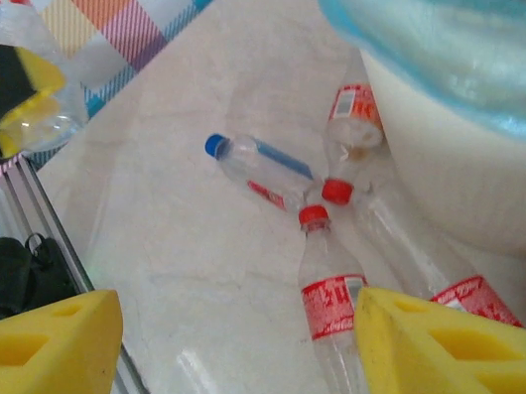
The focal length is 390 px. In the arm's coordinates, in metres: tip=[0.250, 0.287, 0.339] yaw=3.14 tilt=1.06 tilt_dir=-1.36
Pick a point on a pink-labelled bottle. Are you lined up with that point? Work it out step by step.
Pink-labelled bottle: at (330, 274)
Spot straight below the gripper: (366, 378)
Gap right in the picture ≈ -0.011 m
Gap up in the picture ≈ 0.080 m
Picture right, in the arm's axes = (cos(yaw), sin(yaw)) = (cos(3.14), sin(3.14)) = (-1.000, 0.002)
Picture up, in the arm's axes = (-sin(yaw), cos(yaw)) = (-0.002, -1.000)
Move = gap right · picture right + gap up · picture up = -0.011 · (-1.000, 0.002) + 0.080 · (-0.002, -1.000) = (0.011, -0.080) m
New position = tip + move = (0.250, 0.287) + (0.011, -0.080) = (0.261, 0.207) m
Length of the move = √(0.011² + (-0.080)²) = 0.081 m
Lined up (within 0.02 m)? 0.081 ≥ 0.02, so no
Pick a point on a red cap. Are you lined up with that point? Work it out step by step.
Red cap: at (337, 191)
Spot straight below the gripper: (366, 378)
Gap right in the picture ≈ 0.006 m, after correcting for the viewing angle (in raw pixels, the point is left of the landing spot)
Gap up in the picture ≈ 0.169 m
Picture right, in the arm's axes = (cos(yaw), sin(yaw)) = (cos(3.14), sin(3.14)) = (-1.000, 0.002)
Picture up, in the arm's axes = (-sin(yaw), cos(yaw)) = (-0.002, -1.000)
Move = gap right · picture right + gap up · picture up = 0.006 · (-1.000, 0.002) + 0.169 · (-0.002, -1.000) = (-0.006, -0.169) m
New position = tip + move = (0.250, 0.287) + (-0.006, -0.169) = (0.244, 0.118) m
Length of the move = √((-0.006)² + (-0.169)²) = 0.169 m
Lined up (within 0.02 m)? 0.169 ≥ 0.02, so no
